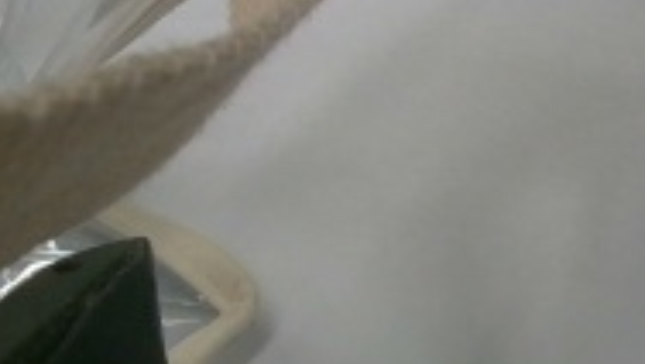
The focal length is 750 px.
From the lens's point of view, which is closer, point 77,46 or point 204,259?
point 204,259

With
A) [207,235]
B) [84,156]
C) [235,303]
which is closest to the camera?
[84,156]

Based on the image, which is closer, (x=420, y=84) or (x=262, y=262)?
(x=262, y=262)

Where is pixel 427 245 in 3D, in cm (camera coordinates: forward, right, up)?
(19.3, 2.8, -1.7)

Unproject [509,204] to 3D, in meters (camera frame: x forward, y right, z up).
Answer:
(0.206, 0.053, -0.006)

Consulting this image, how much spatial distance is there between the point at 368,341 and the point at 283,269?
3.0 cm

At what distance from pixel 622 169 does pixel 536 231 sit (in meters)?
0.043

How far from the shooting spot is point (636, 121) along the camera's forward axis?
23.8 cm

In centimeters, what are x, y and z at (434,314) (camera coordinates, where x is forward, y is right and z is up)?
(17.6, 2.7, -3.2)

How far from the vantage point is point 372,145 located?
0.225 m

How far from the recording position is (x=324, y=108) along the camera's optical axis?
24.0 cm

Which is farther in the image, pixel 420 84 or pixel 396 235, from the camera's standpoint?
pixel 420 84

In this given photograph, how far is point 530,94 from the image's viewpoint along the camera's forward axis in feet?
0.816

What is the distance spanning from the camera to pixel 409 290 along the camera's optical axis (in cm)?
18.1

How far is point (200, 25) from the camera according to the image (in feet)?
0.911

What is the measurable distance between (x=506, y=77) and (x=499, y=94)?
0.036ft

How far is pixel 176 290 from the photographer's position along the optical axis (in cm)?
17.3

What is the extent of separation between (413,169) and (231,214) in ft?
0.177

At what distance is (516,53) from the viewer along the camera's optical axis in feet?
0.882

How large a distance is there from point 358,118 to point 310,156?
0.081 feet

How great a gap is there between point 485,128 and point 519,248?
0.175 feet

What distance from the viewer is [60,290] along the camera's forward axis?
78 mm

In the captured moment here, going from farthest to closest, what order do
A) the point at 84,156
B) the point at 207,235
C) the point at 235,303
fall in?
the point at 207,235 → the point at 235,303 → the point at 84,156
